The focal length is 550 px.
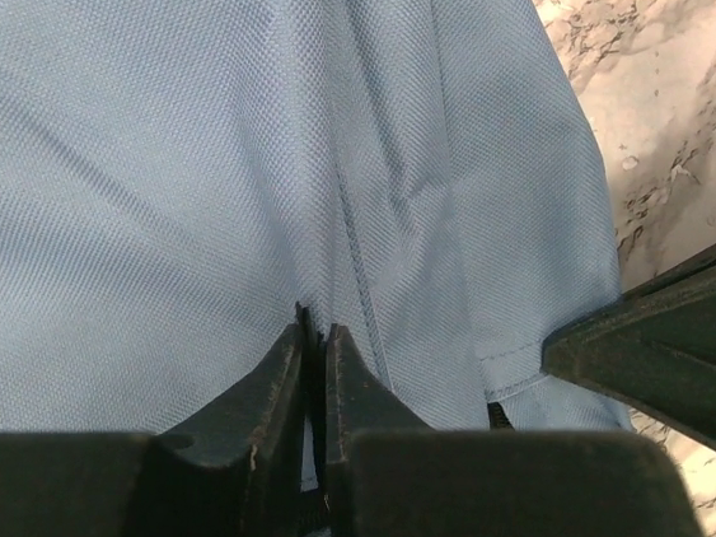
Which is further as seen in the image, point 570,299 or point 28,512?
point 570,299

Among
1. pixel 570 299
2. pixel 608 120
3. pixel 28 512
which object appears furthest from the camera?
pixel 608 120

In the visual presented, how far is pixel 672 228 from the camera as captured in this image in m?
0.213

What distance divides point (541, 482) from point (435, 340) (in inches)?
5.83

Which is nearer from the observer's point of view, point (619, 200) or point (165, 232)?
point (165, 232)

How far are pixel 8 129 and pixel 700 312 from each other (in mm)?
203

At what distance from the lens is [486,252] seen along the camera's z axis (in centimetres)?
18.1

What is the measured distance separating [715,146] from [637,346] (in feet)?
0.314

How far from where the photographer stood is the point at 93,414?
172mm

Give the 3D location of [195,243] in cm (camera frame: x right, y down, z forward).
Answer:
(-5.0, -0.8, 16.7)

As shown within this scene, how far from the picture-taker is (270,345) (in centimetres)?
17.6

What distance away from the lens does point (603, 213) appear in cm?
17.4

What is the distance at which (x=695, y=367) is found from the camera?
16.0 centimetres

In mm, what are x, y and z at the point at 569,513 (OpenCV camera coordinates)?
(12, 14, 32)

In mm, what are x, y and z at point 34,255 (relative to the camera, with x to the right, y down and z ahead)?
(-96, -4, 160)

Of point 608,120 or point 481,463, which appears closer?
point 481,463

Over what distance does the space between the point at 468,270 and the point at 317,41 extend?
0.279 feet

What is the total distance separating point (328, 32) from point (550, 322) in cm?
11.8

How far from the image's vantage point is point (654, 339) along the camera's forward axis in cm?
16.4

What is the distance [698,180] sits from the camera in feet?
0.693

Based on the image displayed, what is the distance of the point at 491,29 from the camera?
6.28 inches

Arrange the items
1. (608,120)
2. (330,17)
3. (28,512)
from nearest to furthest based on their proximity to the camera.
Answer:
(28,512) < (330,17) < (608,120)

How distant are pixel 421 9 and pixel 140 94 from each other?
84 mm
